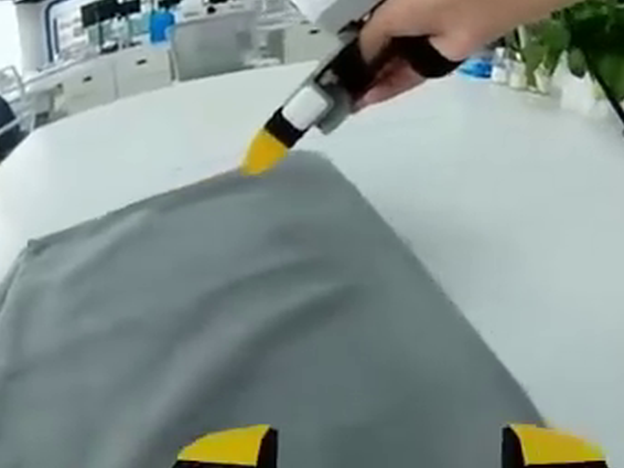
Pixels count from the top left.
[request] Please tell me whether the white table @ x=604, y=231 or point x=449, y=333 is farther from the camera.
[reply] the white table @ x=604, y=231
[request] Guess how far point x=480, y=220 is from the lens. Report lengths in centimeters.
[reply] 31 cm
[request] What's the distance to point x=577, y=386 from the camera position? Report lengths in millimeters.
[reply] 167 mm
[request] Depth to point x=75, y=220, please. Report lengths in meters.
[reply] 0.38 m
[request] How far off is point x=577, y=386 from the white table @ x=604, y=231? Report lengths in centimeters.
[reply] 19 cm
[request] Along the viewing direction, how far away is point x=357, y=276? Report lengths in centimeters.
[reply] 27 cm
